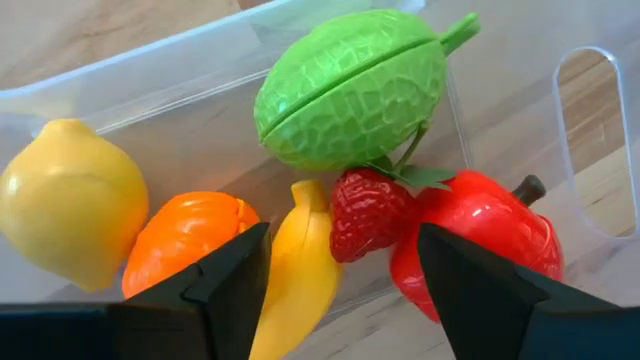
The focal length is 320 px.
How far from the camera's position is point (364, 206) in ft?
0.37

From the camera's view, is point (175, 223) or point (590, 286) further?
point (590, 286)

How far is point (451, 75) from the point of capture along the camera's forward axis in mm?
150

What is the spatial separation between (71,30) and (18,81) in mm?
31

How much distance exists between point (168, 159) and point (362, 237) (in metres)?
0.09

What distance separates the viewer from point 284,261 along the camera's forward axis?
0.12m

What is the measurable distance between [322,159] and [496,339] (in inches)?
2.68

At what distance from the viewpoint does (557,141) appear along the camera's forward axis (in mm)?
161

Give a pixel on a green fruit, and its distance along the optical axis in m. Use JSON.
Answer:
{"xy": [349, 90], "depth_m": 0.096}

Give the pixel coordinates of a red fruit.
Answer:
[480,235]

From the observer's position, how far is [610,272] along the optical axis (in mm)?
178

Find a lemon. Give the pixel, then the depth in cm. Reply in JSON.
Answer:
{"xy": [69, 200], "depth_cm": 10.5}

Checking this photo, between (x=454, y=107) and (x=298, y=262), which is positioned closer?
(x=298, y=262)

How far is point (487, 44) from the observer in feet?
0.49

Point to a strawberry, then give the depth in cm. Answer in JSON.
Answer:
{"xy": [370, 212], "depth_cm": 11.3}

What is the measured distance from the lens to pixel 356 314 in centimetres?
16.8

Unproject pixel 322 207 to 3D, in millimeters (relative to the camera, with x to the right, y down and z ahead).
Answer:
(0, 10, 129)

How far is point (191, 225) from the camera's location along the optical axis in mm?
110

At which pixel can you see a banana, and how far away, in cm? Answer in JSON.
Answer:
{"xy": [299, 275], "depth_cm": 12.1}

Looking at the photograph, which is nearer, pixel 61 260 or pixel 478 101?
pixel 61 260

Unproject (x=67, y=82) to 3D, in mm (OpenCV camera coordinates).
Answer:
(-107, -42, 135)

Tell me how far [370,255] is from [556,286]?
0.10 m
